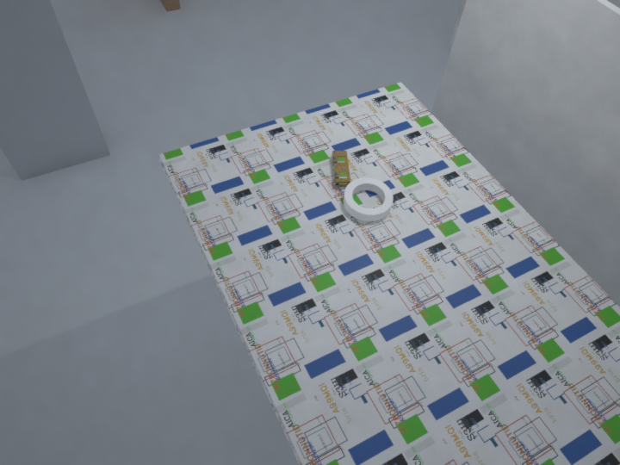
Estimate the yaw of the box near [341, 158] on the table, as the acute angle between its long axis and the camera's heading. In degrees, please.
7°

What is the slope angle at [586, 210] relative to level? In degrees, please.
90°

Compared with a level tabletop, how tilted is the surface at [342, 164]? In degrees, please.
0°

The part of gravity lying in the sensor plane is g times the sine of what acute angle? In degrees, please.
36°

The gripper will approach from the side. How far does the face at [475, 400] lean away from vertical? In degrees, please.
90°

